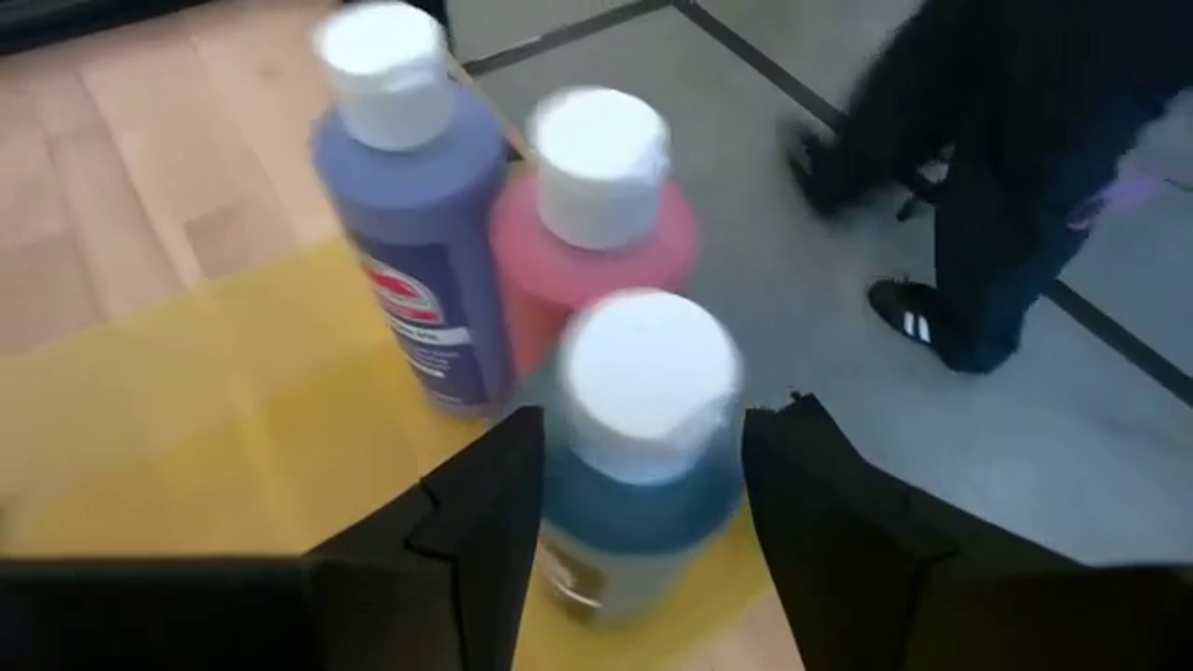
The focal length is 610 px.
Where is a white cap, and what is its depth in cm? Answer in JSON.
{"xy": [599, 131], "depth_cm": 12.1}
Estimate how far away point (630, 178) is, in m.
0.118
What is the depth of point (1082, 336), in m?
1.321
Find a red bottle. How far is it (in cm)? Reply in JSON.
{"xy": [593, 224], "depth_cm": 12.6}
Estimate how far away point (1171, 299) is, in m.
1.382
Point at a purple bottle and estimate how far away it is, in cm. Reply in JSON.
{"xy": [407, 146], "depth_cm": 14.6}
